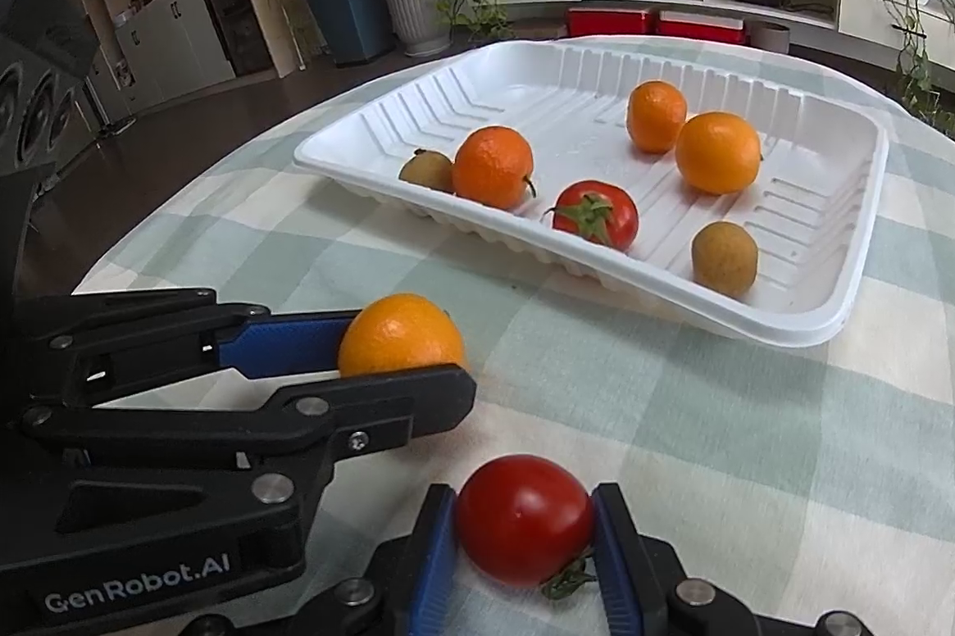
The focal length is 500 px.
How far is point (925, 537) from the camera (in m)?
0.103
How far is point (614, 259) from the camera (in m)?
0.145
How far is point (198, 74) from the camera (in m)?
2.610
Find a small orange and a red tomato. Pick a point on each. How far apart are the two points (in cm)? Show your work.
Small orange: pixel (394, 333), depth ≈ 13.3 cm
Red tomato: pixel (521, 511), depth ≈ 10.4 cm
Gap in the image plane ≈ 5.3 cm
Depth gap = 13.3 - 10.4 = 2.9 cm
Distance = √(gap in the image plane² + depth gap²) = √(5.3² + 2.9²) = 6.0 cm
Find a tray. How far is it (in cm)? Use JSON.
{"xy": [813, 200], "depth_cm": 20.0}
